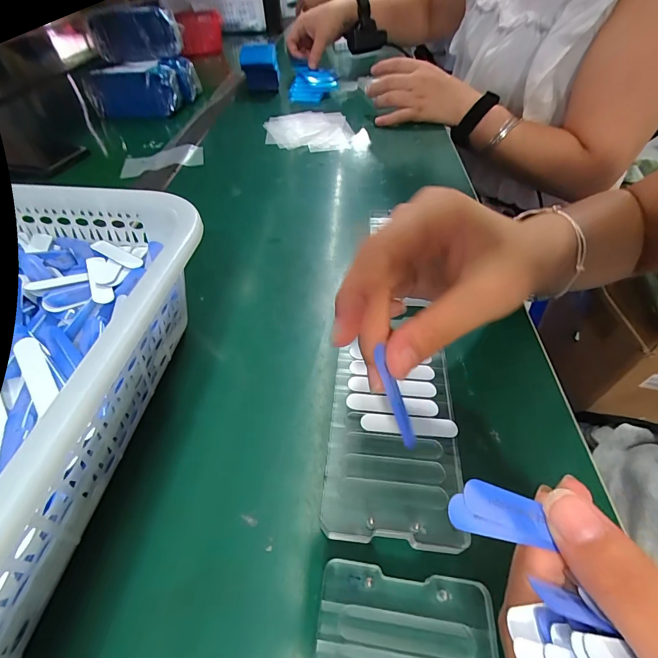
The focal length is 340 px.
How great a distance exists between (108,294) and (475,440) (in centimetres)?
22.2

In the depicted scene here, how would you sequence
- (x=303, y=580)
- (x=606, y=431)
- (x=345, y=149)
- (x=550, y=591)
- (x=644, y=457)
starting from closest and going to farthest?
(x=550, y=591), (x=303, y=580), (x=644, y=457), (x=606, y=431), (x=345, y=149)

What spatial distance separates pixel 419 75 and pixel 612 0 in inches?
8.23

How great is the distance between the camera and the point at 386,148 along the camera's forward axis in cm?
46.2

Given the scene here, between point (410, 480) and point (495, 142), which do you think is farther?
point (495, 142)

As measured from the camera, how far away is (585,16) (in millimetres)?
384

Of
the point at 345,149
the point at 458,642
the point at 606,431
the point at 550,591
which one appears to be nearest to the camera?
the point at 550,591

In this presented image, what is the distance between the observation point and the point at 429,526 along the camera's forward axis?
158mm

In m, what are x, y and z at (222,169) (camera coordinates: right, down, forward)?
(-0.129, -0.194, 0.419)

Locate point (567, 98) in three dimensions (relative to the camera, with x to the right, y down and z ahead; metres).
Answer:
(0.313, -0.302, 0.452)

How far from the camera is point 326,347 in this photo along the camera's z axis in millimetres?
239

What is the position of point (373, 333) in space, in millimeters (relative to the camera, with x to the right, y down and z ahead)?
(19, 2, 145)

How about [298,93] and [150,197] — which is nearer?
[150,197]

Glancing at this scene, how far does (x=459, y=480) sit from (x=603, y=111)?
49.7 cm

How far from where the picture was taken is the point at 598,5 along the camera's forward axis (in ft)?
1.231

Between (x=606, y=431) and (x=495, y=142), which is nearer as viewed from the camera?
(x=606, y=431)

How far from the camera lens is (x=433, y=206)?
0.145 metres

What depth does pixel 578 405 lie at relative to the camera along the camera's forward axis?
72.2 centimetres

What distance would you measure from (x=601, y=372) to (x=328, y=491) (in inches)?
30.04

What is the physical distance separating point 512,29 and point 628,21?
0.132 meters

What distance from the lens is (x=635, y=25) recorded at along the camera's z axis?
0.383 metres

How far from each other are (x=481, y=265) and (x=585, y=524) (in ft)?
0.324

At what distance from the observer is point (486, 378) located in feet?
0.710
